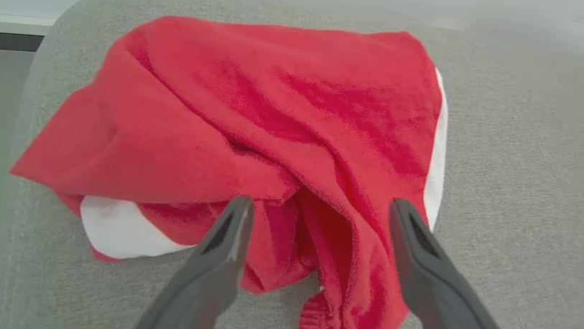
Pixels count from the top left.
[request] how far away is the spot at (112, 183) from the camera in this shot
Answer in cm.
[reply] 13.3
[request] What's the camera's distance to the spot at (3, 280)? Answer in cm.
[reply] 17.0
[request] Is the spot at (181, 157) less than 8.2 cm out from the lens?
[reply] no
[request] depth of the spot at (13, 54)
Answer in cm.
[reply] 62.7
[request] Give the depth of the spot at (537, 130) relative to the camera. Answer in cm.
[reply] 27.0
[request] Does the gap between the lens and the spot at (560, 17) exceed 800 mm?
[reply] no
